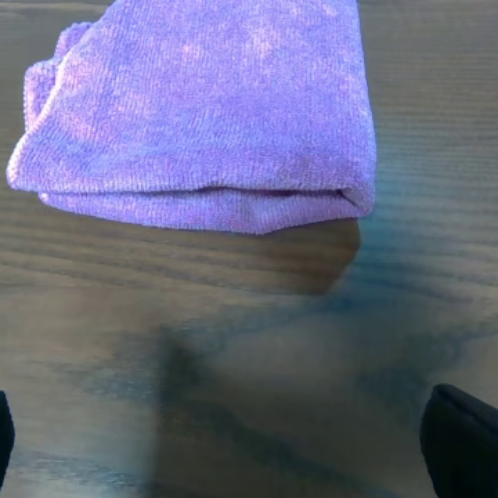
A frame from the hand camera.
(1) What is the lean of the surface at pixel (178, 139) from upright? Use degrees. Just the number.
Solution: 85
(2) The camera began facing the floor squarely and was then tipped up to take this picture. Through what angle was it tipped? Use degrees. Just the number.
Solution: 26
